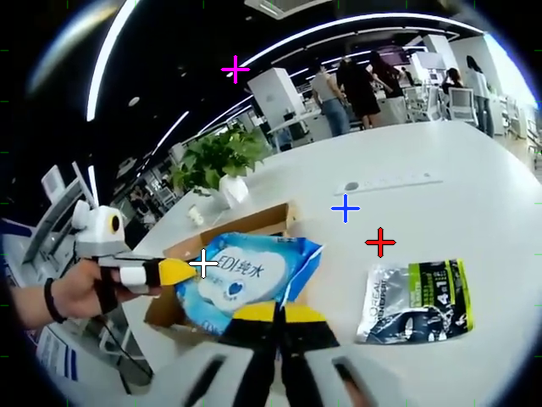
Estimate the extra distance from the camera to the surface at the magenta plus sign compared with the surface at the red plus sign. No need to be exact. 2788 millimetres
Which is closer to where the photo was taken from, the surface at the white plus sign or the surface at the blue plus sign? The surface at the white plus sign
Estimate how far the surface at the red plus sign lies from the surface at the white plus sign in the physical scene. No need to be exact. 274 millimetres
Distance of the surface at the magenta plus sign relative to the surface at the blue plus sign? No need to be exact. 4580 millimetres
